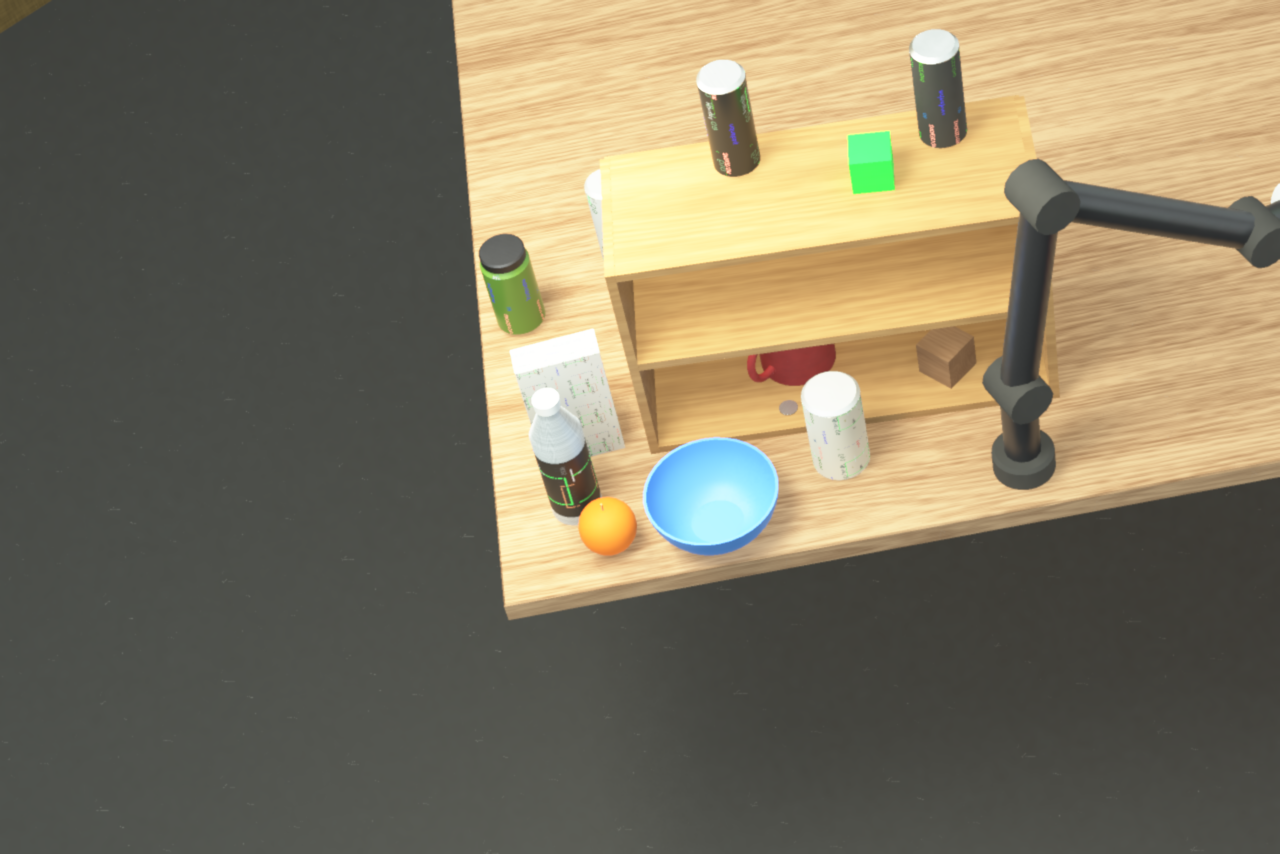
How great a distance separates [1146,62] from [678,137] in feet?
1.99

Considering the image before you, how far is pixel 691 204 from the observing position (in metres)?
2.83

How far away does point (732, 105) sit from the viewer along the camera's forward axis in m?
2.76

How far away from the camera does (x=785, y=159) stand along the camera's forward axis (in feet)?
9.35

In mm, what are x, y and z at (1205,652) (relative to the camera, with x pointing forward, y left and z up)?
(3667, -806, -321)

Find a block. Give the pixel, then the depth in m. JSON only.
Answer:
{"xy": [946, 355], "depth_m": 2.955}

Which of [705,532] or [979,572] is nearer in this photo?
[705,532]

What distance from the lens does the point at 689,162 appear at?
2.87 metres

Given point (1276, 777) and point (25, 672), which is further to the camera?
point (25, 672)

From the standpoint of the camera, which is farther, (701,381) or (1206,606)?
(1206,606)

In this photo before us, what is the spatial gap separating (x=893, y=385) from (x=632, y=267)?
1.294 feet

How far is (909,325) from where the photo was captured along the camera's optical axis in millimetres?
2860

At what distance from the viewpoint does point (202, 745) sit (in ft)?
12.66

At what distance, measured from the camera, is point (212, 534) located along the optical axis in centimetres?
412.0

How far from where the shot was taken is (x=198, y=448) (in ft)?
13.93

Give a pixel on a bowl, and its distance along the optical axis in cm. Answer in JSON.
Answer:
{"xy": [711, 495], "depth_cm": 295.0}

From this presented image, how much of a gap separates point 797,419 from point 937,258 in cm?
25.0

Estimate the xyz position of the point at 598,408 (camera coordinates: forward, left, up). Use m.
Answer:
(2.963, 0.048, 0.021)

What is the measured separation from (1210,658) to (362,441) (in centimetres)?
140.5
